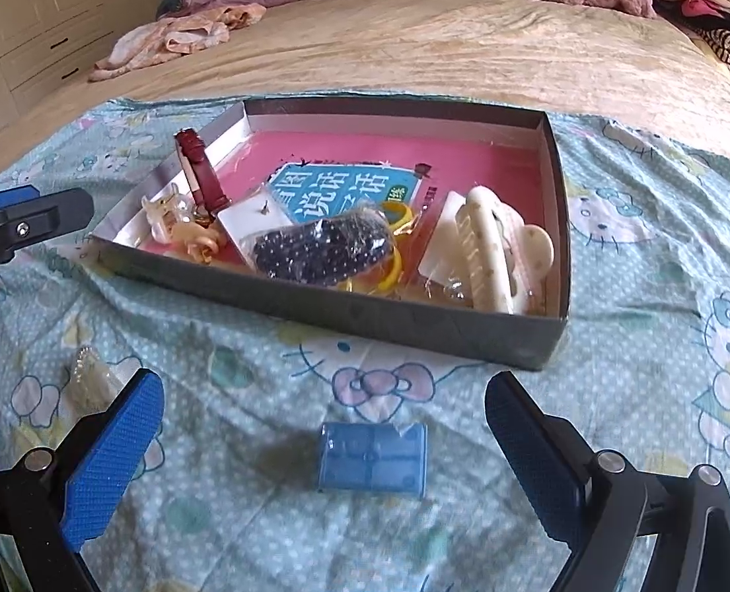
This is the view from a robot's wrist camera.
Is the spot at [112, 454] nearer to the point the photo was taken from than the spot at [74, 242]? Write 1 for yes and 0 for no.
Answer:
1
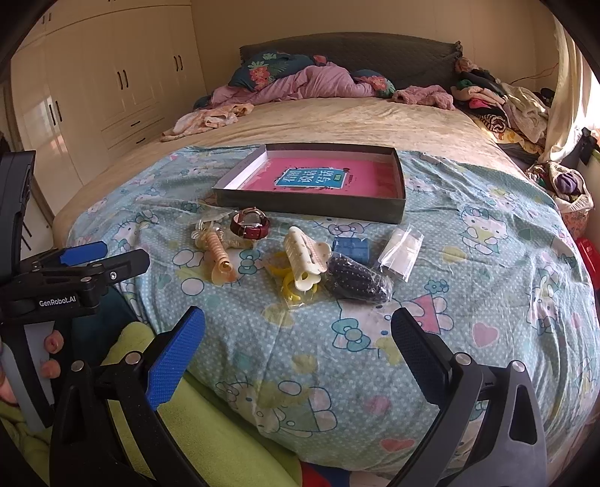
Is the spot at [476, 205] nearer to the point the photo was taken from than the spot at [294, 424]? Write 1 for yes and 0 for no.
Answer:
0
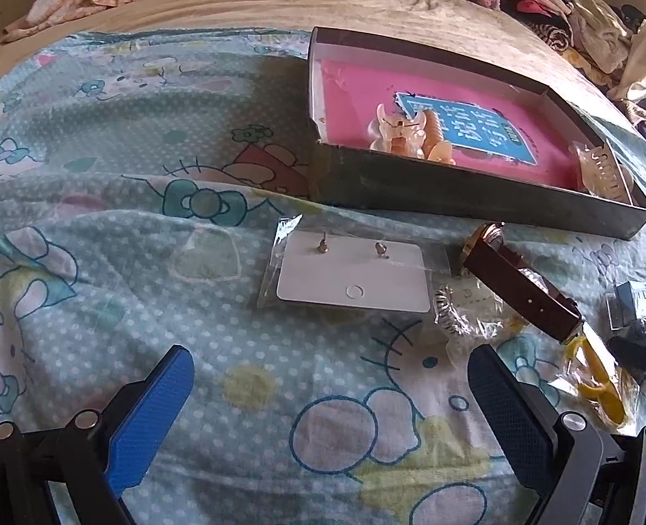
Is the spot at [204, 401] nearer to the point the photo was taken from than the spot at [593, 174]? Write 1 for yes and 0 for no.
Answer:
1
